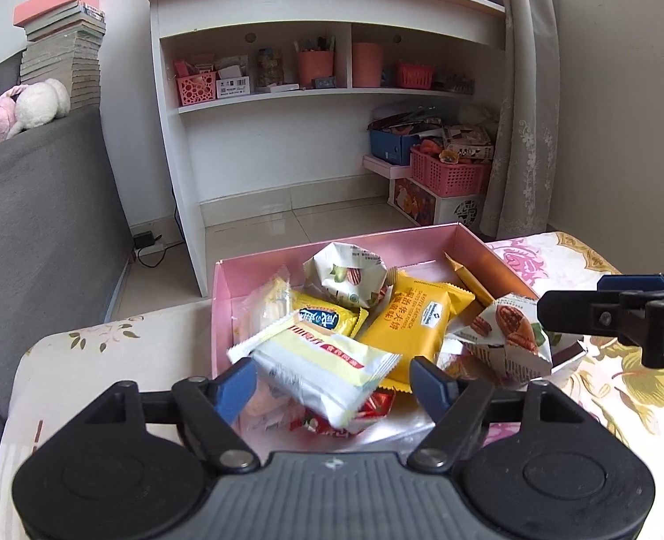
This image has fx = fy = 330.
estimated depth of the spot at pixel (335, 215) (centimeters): 117
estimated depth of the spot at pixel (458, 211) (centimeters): 97
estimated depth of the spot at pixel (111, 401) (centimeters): 7
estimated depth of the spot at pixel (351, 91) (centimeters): 84
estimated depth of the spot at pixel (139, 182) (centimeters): 89
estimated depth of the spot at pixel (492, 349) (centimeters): 18
